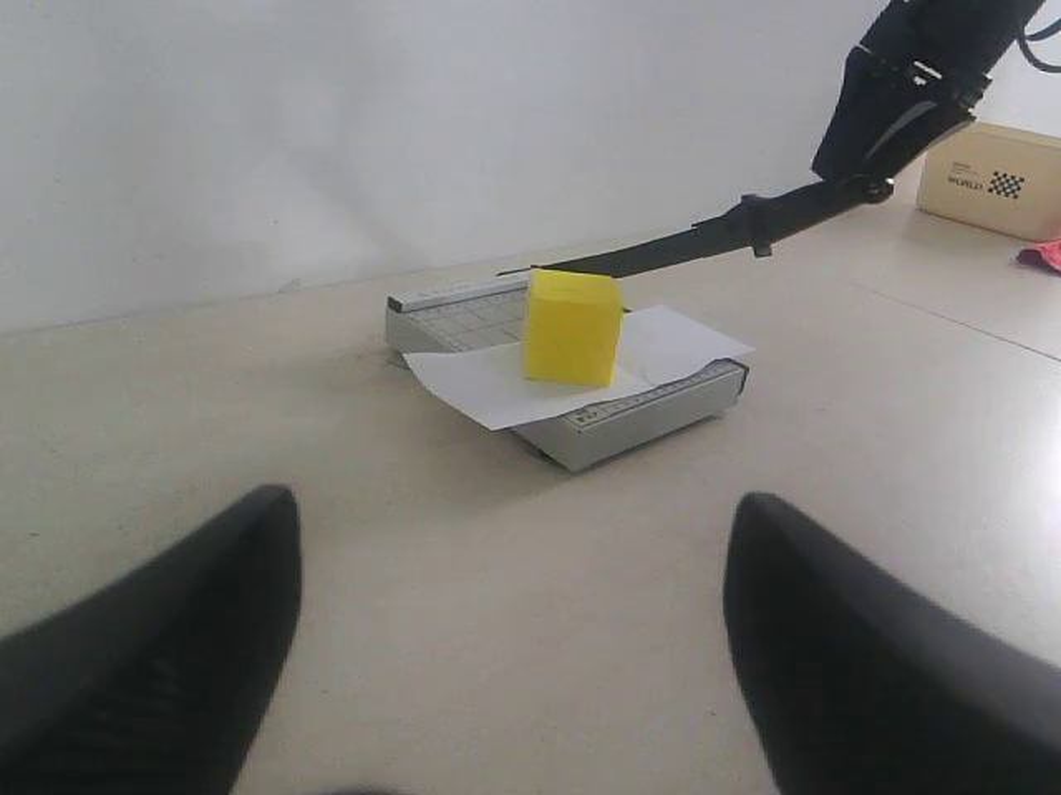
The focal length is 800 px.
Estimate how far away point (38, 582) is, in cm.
38.9
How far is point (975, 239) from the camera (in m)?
1.170
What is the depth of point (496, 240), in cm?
87.5
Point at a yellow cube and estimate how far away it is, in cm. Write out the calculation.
Pixel: (572, 307)
Endpoints: (566, 381), (577, 274)
Span in pixels = sqrt((577 - 566)^2 + (381 - 274)^2) = 108 px
Physical span ≈ 7.8 cm
Depth = focal length * physical span / span in pixels = 800 * 7.8 / 108 = 57.8 cm
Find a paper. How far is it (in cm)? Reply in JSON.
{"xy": [665, 346], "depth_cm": 62.4}
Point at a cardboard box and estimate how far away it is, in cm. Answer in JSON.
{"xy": [992, 178], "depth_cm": 127.5}
